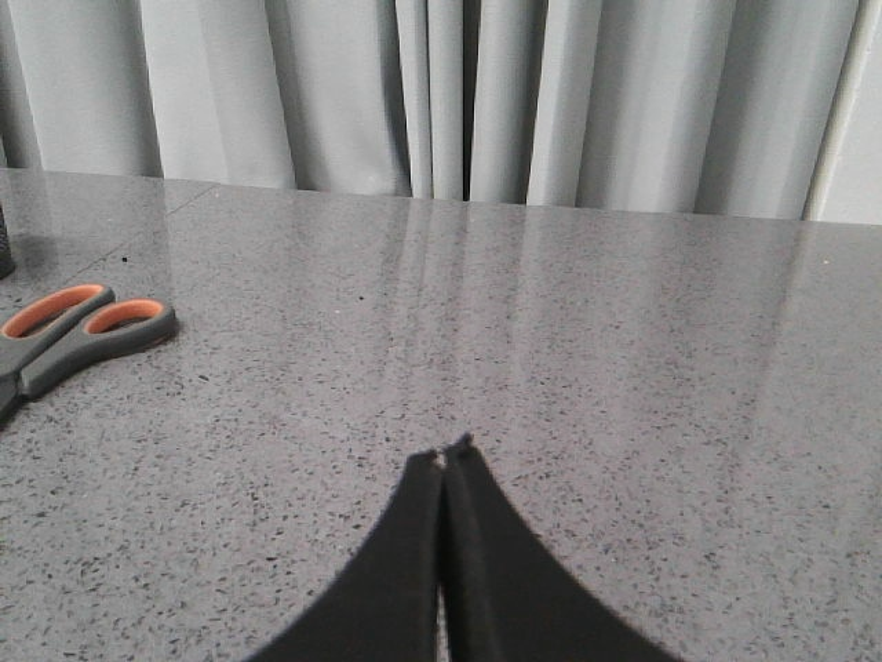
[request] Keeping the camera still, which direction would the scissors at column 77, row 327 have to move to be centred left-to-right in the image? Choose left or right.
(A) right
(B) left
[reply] A
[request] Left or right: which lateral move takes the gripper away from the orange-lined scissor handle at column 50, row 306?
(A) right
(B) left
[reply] A
